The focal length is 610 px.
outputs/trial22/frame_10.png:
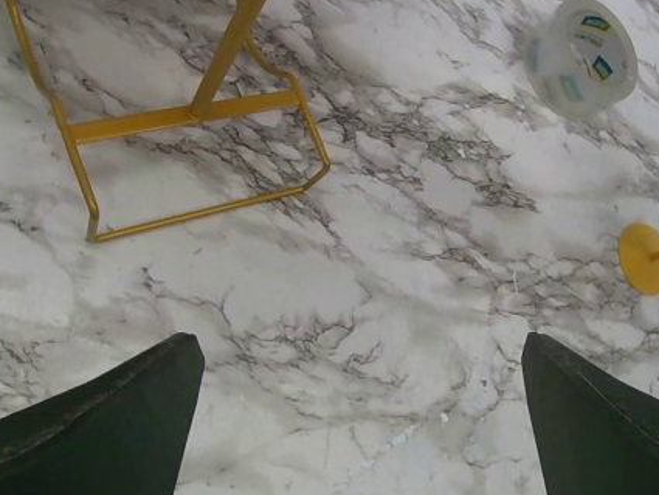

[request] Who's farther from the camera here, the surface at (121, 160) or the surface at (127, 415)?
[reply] the surface at (121, 160)
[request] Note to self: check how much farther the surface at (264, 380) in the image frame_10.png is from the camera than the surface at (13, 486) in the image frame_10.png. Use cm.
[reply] 33.1 cm
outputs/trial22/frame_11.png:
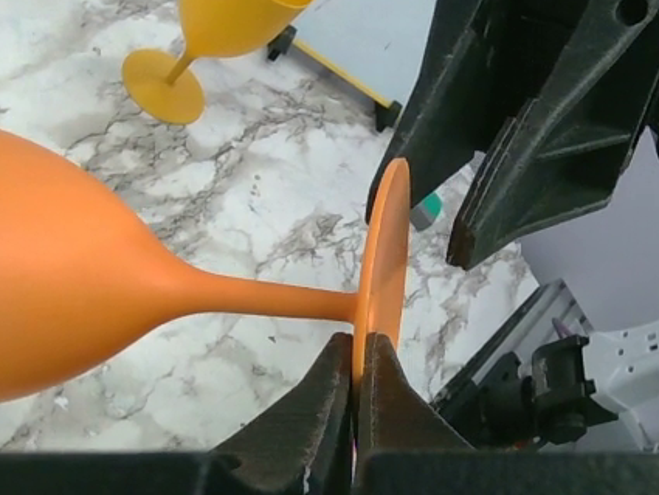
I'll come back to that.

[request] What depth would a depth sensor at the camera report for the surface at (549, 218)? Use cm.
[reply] 18.1 cm
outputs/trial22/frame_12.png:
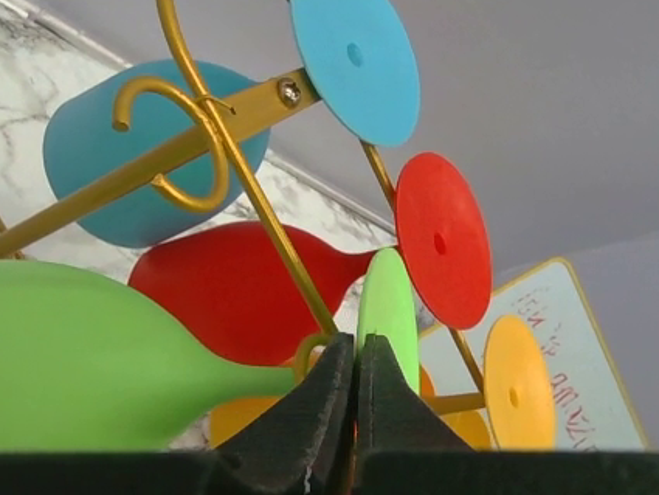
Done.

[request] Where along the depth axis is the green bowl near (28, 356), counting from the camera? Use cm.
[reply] 17.1 cm
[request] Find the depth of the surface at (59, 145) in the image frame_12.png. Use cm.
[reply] 30.2 cm
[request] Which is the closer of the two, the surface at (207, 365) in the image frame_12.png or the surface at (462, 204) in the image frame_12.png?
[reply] the surface at (207, 365) in the image frame_12.png
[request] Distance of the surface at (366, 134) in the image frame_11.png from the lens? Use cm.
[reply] 72.2 cm
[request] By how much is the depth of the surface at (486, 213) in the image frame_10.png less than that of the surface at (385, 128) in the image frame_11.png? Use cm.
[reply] 20.5 cm
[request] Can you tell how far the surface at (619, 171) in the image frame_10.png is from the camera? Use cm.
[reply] 59.8 cm
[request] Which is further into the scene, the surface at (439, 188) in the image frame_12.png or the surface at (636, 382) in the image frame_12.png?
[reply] the surface at (636, 382) in the image frame_12.png
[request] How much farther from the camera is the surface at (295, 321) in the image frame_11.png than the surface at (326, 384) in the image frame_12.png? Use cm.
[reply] 43.2 cm
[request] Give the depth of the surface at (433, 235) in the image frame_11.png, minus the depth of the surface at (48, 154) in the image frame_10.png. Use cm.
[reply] 33.5 cm
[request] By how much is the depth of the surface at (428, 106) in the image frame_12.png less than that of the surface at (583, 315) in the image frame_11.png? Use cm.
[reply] 23.1 cm
